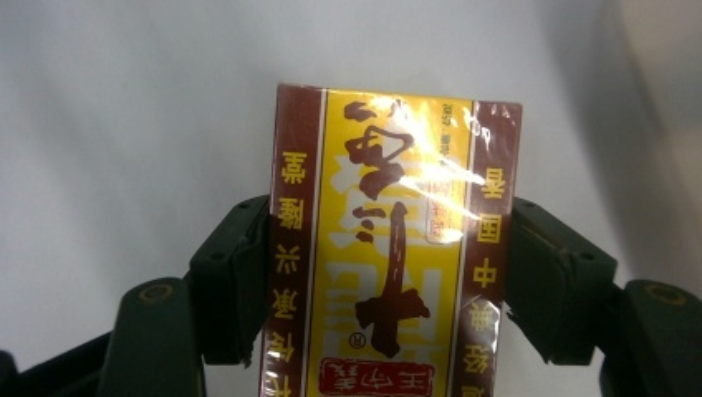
What's the range from the camera to the point at (326,81)?
Answer: approximately 11.0 cm
Estimate, in the real 3D scene, the distance from the point at (341,290) to the point at (360,212).
Answer: approximately 1.7 cm
So how far is the point at (326,81) from the point at (449,260)?
Answer: approximately 6.6 cm
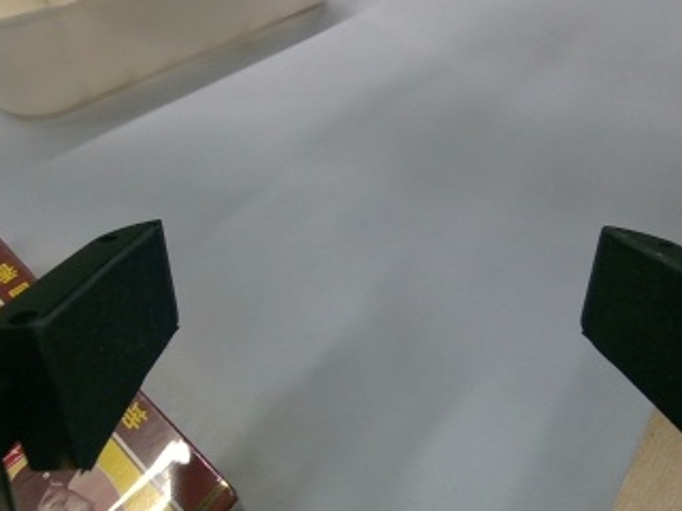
What's the range from the camera to the point at (546,380)?
Answer: approximately 16.6 cm
Estimate, in the real 3D scene, the distance from the point at (429,84) to the point at (546,380).
Answer: approximately 18.0 cm
So how far is the point at (486,190) from the point at (235,152)?
Answer: approximately 12.2 cm
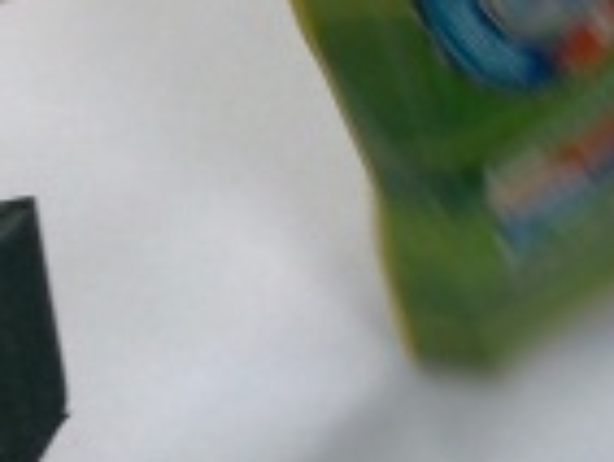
What's the range from the camera to the point at (420,377)?
Answer: approximately 17.5 cm
Estimate, in the real 3D scene, the distance from the point at (311,76) to the point at (97,320).
Answer: approximately 8.2 cm
So how far is the point at (254,202) from the point at (411,285)?
Answer: approximately 4.6 cm
